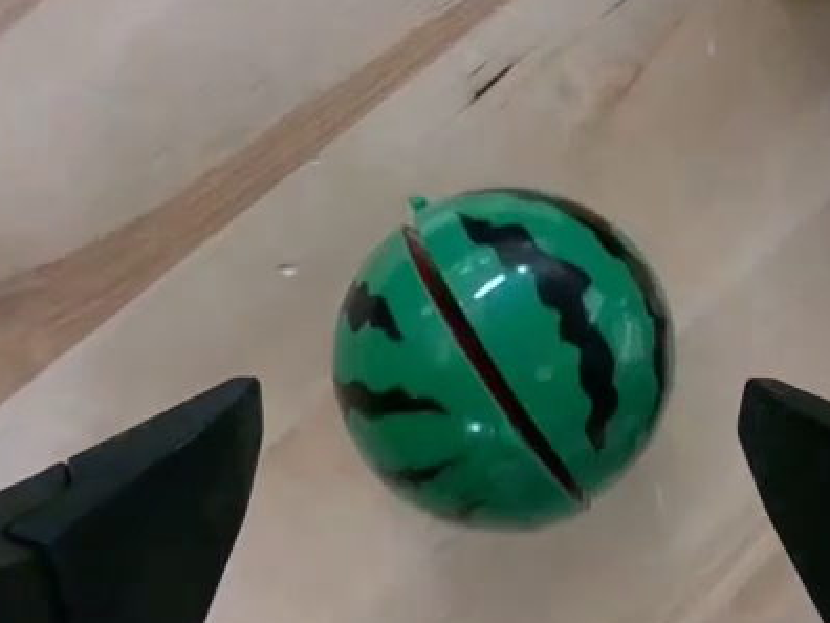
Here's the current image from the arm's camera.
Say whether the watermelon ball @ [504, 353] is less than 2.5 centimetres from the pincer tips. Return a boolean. True
